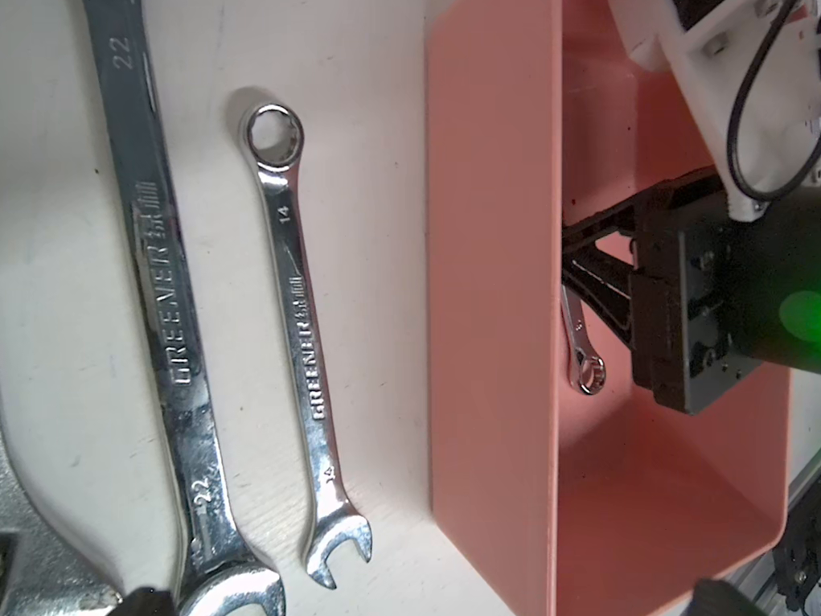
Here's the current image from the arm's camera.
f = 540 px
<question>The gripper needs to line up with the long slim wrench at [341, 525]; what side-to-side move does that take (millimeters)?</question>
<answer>39 left</answer>
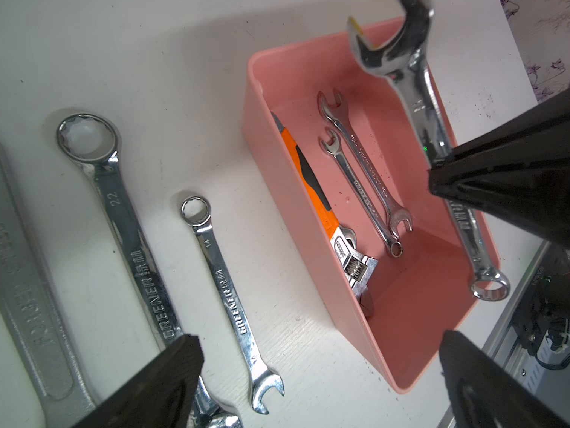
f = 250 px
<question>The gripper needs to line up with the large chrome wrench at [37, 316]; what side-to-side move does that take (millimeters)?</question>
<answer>173 left</answer>
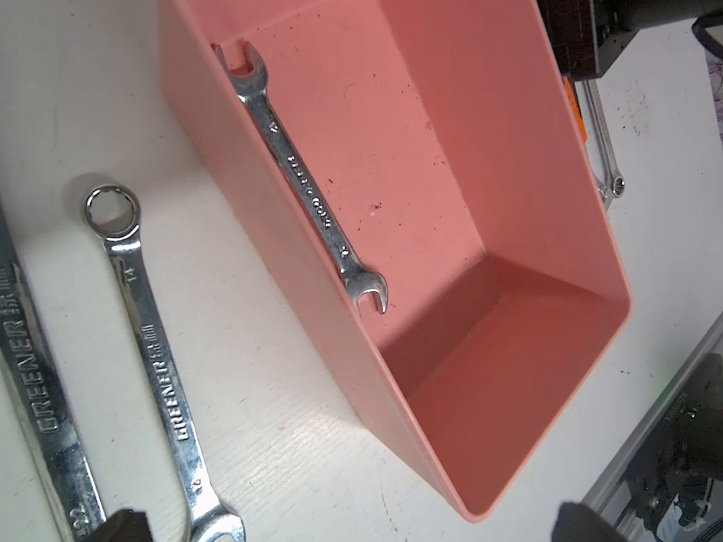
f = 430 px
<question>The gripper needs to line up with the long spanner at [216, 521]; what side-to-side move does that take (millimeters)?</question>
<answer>67 left</answer>
